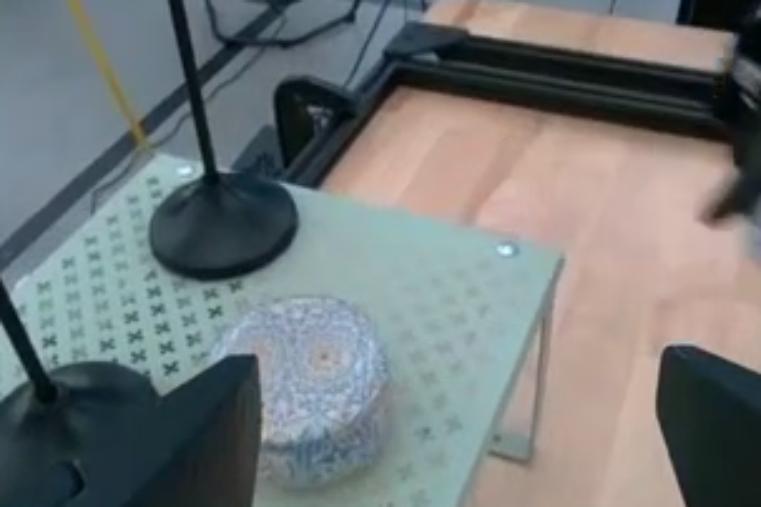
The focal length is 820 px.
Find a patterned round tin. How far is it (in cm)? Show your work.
Position in the image: (310, 380)
Opposite edges: (286, 300), (343, 479)
Apparent span = sqrt((343 - 286)^2 + (479 - 300)^2) = 188 px
True span: about 6.5 cm
Distance = focal length * true span / apparent span = 820 * 6.5 / 188 = 28.4 cm
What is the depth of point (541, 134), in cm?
65.3
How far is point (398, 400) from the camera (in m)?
0.299
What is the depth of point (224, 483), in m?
0.089
